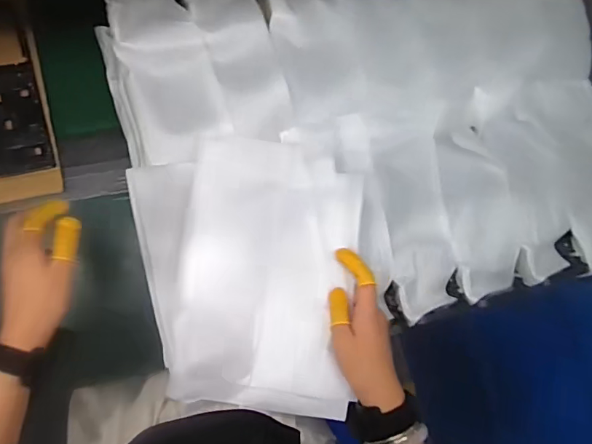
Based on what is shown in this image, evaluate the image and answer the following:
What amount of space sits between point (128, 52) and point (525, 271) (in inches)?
20.91

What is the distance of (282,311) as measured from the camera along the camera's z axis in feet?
1.664

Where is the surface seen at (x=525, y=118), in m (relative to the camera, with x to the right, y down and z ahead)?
(0.280, -0.126, 0.603)

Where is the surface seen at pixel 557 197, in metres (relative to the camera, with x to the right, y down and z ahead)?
(0.330, -0.029, 0.619)

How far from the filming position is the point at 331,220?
0.508 m

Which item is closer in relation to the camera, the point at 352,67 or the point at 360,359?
the point at 360,359

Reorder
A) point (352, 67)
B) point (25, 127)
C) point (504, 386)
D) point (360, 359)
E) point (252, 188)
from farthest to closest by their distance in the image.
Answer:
point (504, 386) > point (25, 127) > point (352, 67) > point (252, 188) > point (360, 359)

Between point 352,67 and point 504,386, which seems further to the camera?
point 504,386

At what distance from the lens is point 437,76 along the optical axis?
58.0cm

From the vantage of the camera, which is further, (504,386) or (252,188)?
(504,386)

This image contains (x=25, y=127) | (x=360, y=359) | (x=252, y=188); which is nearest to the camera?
(x=360, y=359)

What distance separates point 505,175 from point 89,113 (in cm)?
55.8

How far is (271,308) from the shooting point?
50.8 cm

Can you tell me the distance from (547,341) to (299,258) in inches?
24.37

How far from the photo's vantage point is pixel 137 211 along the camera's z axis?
0.493 m

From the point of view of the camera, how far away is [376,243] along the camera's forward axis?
554 mm

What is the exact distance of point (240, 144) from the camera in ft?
1.640

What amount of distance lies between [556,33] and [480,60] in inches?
3.96

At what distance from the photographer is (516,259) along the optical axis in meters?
0.580

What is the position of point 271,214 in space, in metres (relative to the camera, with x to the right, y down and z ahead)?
(-0.027, -0.007, 0.513)

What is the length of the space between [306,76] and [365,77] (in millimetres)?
69

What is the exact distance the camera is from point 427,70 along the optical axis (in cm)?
57.6

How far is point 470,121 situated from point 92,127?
50.5cm
